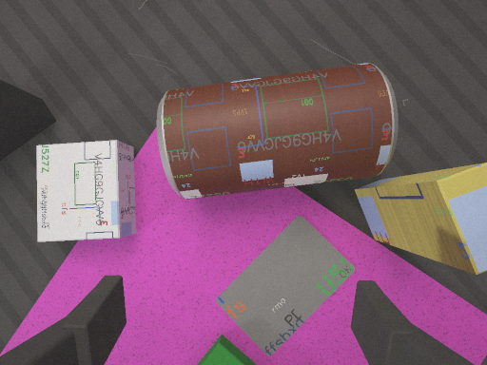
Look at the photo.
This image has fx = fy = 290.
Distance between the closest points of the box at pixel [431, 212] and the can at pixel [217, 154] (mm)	6
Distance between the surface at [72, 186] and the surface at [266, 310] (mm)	154
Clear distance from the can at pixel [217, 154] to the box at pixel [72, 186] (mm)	39
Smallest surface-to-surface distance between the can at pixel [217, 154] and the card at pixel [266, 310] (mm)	29
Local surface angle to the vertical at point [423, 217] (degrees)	0
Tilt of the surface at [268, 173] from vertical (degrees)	39
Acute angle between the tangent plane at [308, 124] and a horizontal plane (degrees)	8
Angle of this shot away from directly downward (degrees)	4
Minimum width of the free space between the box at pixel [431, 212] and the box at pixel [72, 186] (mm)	158
